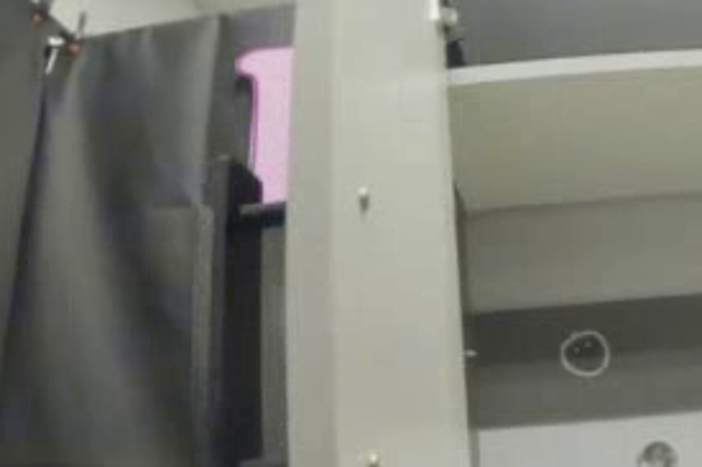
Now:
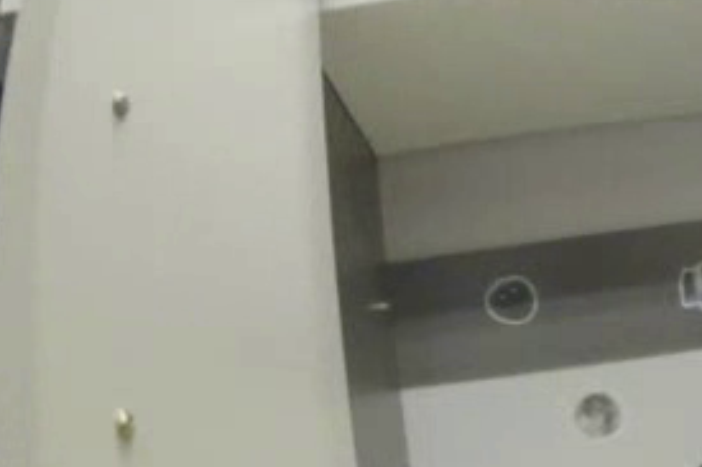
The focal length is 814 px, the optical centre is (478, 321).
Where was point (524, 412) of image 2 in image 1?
[591, 455]
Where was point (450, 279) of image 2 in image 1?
[530, 331]
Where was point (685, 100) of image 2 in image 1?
out of view
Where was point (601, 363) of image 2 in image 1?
[663, 415]
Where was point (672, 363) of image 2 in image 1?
out of view
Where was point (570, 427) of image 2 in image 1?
out of view
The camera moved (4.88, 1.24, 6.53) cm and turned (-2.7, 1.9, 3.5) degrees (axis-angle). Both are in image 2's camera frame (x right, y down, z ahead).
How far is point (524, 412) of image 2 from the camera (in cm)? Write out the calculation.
Same point in image 1: (591, 455)
Lens distortion: too large to triangulate
Estimated depth ≈ 65.9 cm
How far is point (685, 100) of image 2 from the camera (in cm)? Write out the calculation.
Same point in image 1: out of view, so can't triangulate
Estimated depth ≈ 67.2 cm
